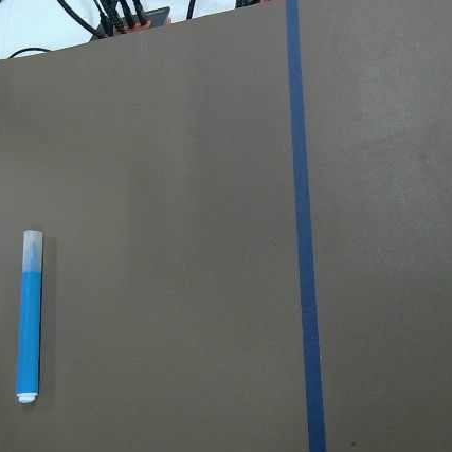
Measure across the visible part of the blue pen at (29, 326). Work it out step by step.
Real size ≈ 13.4 cm
Edge pixels: (27, 402), (32, 230)
Apparent size = sqrt((32 - 27)^2 + (402 - 230)^2) = 172 px
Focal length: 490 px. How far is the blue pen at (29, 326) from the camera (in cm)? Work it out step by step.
Distance from the camera = focal length * real size / apparent size = 490 * 13.4 / 172 = 38.2 cm
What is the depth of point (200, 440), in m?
0.32
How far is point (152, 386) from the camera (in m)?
0.34
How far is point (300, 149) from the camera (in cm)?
36.5
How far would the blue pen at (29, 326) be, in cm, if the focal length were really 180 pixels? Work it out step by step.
Distance from the camera = focal length * real size / apparent size = 180 * 13.4 / 172 = 14.0 cm
